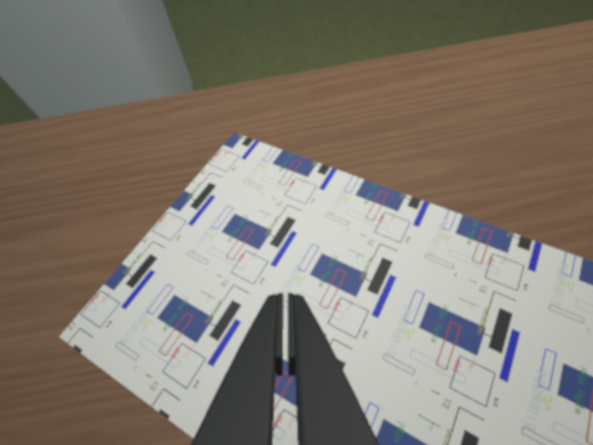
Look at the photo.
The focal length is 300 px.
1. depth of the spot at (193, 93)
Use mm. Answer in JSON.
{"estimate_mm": 321}
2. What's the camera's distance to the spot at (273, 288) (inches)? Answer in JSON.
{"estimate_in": 7.9}
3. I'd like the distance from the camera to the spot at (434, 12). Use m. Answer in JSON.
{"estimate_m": 1.997}
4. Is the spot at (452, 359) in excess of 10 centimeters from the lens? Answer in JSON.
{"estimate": true}
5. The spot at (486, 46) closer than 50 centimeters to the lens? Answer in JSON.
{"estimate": true}
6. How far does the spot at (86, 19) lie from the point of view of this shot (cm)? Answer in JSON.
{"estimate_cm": 93.4}
